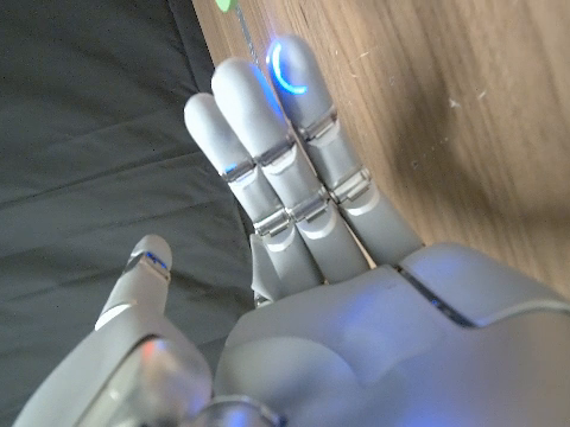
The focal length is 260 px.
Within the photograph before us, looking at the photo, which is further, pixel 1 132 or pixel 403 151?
pixel 1 132

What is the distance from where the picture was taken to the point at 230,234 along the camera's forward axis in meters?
0.604

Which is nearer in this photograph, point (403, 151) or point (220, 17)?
point (403, 151)

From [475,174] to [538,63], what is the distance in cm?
4.4

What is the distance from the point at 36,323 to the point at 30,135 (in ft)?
1.174

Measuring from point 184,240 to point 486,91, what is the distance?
1.879 feet

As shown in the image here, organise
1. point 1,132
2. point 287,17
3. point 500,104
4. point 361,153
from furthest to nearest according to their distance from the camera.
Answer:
point 1,132 > point 287,17 > point 361,153 > point 500,104

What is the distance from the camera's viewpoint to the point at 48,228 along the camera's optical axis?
530 millimetres

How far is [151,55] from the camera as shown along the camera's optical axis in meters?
0.581

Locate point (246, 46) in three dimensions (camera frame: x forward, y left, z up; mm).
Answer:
(359, 53, 206)

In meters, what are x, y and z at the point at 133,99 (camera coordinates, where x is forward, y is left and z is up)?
(0.569, 0.332, 0.229)

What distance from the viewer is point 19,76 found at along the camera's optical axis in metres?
0.526

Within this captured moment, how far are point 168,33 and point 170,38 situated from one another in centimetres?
1.1

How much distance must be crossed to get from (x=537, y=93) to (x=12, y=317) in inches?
31.82

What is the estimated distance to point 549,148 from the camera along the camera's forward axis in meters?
0.099

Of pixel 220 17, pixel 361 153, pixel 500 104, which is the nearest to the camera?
pixel 500 104

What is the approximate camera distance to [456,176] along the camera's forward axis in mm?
134

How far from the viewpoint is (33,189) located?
52.6 cm

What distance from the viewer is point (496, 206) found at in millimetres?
121

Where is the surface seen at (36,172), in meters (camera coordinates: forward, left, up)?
(0.527, 0.515, 0.078)

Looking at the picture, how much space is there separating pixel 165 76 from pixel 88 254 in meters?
0.394

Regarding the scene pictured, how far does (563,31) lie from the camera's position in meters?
0.088

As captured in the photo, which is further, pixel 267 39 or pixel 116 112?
pixel 116 112
